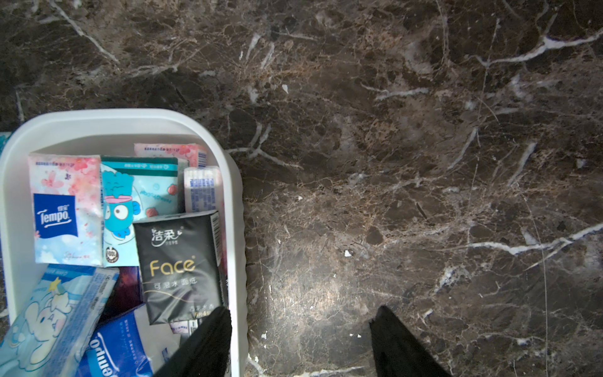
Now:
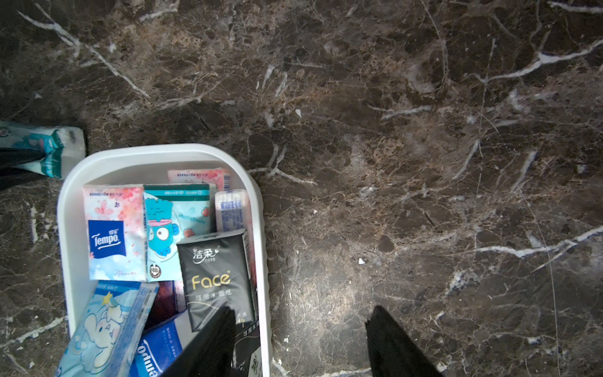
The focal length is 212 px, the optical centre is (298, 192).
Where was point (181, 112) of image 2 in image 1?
[155, 81]
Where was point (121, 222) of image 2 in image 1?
[72, 197]
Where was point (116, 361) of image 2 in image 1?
[60, 357]
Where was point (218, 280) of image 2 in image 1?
[180, 266]
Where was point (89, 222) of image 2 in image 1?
[35, 196]
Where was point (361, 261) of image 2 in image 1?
[347, 253]
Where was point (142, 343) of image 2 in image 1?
[96, 336]
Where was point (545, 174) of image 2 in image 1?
[543, 167]
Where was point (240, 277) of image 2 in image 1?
[206, 263]
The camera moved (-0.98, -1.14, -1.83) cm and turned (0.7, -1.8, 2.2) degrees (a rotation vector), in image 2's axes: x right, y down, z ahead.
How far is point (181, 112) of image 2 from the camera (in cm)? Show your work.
In image 1: (155, 81)
Lens distortion: small, but non-square pixels can throw off triangulation
Depth by eye ≈ 22.5 cm
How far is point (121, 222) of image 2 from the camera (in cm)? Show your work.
In image 1: (72, 197)
Lens distortion: small
Without the rotation = (72, 197) rotated by (-0.7, 1.8, -2.2) degrees = (86, 208)
Disparity in x = 86 − 121 = -35 px
Pixels from centre = 86 − 298 = -212 px
Depth = (focal length × move right − pixels from centre × move ahead) ÷ disparity = (212 × (-0.98) − (-212) × (-1.83)) ÷ (-35) = (-207.76 − 387.96) ÷ (-35) = -595.72 ÷ (-35) = 17.0 cm
